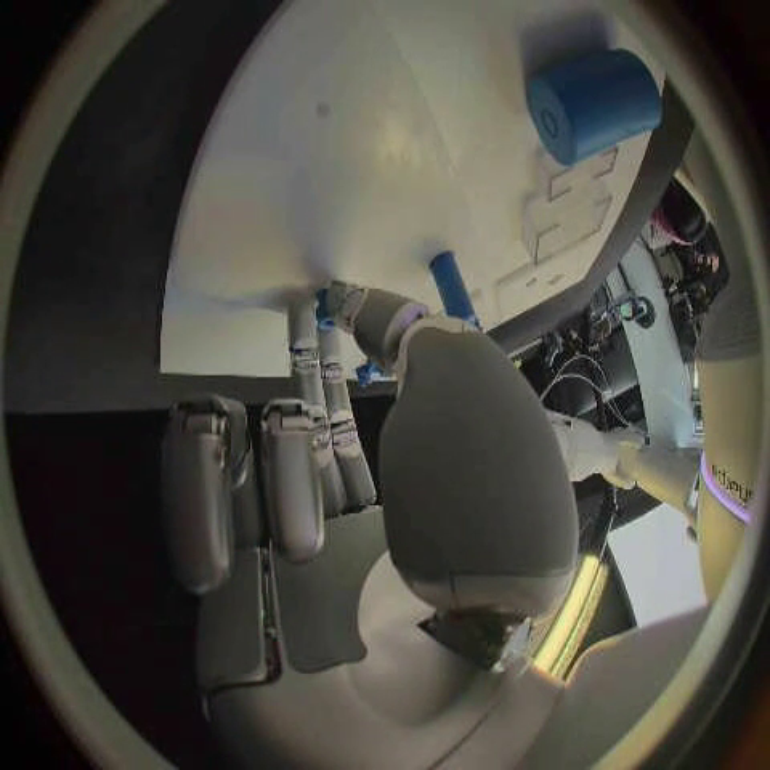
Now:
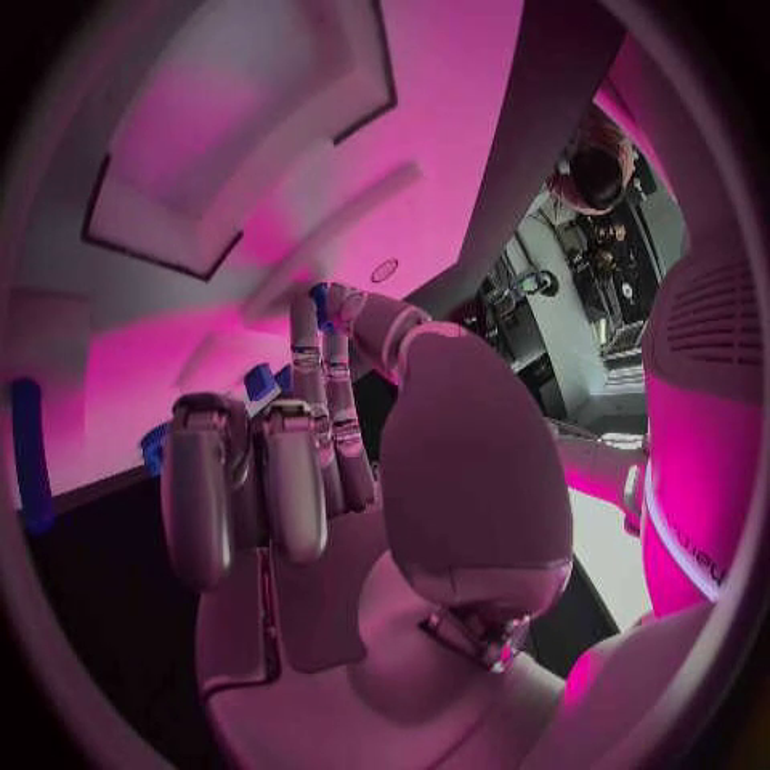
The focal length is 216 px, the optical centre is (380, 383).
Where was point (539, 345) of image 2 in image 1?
[632, 375]
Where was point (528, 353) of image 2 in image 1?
[621, 382]
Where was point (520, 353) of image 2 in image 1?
[614, 381]
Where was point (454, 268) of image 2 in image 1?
[578, 285]
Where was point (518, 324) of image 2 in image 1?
[614, 351]
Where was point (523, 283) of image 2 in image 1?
[621, 307]
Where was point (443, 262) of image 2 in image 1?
[575, 280]
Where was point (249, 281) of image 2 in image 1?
[517, 268]
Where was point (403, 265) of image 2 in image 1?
[560, 278]
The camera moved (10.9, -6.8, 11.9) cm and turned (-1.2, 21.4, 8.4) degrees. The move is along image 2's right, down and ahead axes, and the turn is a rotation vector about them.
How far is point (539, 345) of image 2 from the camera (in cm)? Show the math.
In image 1: (632, 375)
Lens distortion: too large to triangulate
Depth: about 128.0 cm
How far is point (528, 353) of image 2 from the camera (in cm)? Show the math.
In image 1: (621, 382)
Lens distortion: too large to triangulate
Depth: about 129.7 cm
